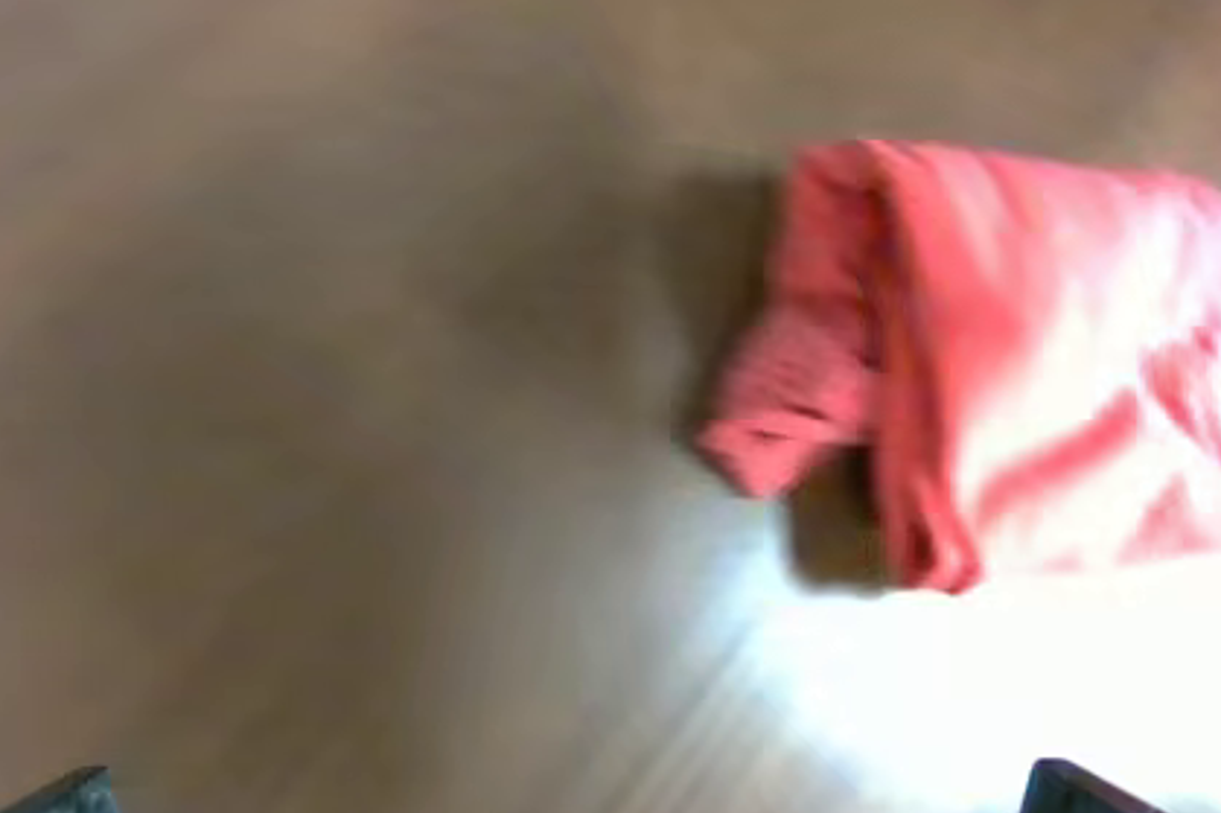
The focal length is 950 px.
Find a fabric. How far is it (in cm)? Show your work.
Position in the image: (1000, 330)
Edges: (971, 584), (1023, 158)
Apparent size = √((1023 - 971)² + (584 - 158)²) = 429 px
Real size ≈ 16.6 cm
Depth = focal length · real size / apparent size = 950 · 16.6 / 429 = 36.8 cm
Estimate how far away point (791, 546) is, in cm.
37.3
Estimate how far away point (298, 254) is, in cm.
32.5
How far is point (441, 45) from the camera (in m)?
0.36
